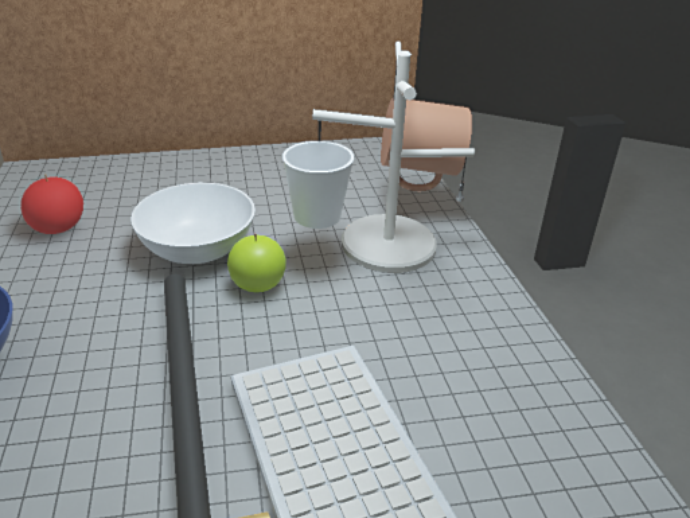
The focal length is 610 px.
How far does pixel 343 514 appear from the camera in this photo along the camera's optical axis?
489 millimetres

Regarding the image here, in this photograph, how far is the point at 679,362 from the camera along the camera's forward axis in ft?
6.369

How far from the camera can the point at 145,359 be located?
62.8 cm

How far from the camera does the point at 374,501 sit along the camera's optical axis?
499 mm

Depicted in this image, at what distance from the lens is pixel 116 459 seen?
0.532 meters

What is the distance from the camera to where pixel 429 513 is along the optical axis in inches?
19.47

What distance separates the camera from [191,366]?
596 mm

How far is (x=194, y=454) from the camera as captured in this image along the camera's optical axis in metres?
0.513

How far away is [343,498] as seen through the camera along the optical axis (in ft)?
1.638

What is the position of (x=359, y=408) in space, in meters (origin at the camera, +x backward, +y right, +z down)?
(-0.572, 0.011, 0.133)
